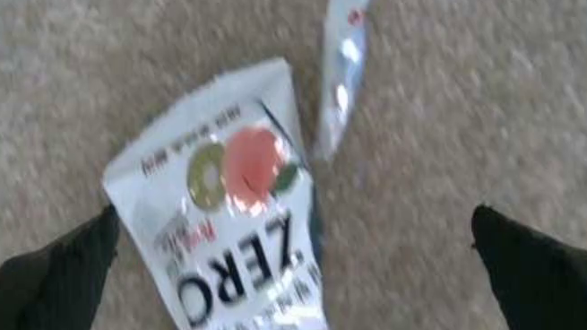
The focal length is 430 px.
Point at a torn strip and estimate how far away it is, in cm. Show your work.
Location: (345, 64)
Endpoints: (322, 59), (365, 63)
Size in pixels = √((365 - 322)² + (63 - 59)²) = 43 px
Physical size ≈ 1.4 cm
Distance from the camera = focal length × physical size / size in pixels = 430 × 1.4 / 43 = 14.0 cm
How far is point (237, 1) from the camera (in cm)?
15.2
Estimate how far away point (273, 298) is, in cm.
13.8
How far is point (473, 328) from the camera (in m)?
0.15
